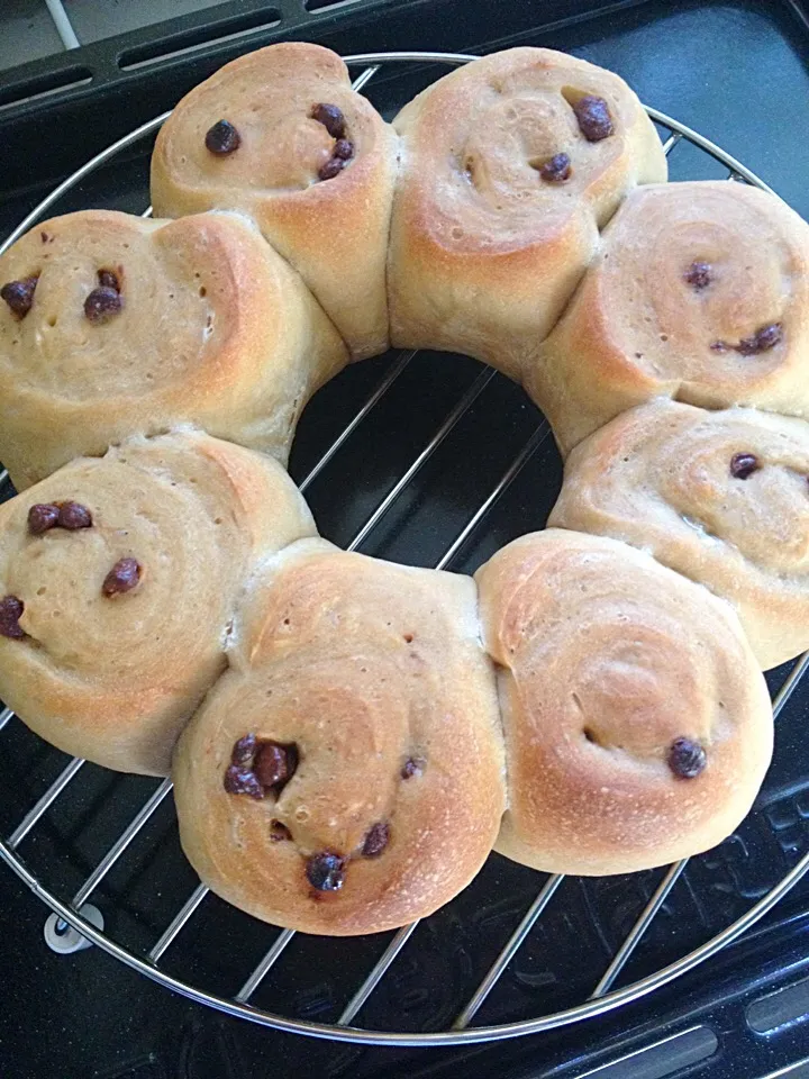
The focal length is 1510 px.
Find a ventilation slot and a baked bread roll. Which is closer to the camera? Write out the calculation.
Ventilation slot: at (198, 39), depth ≈ 46.2 cm
Baked bread roll: at (345, 746), depth ≈ 34.1 cm
Depths: 34.1 < 46.2
Closer: baked bread roll
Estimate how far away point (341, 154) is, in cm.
38.6
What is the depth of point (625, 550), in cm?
35.9
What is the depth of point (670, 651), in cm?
34.8
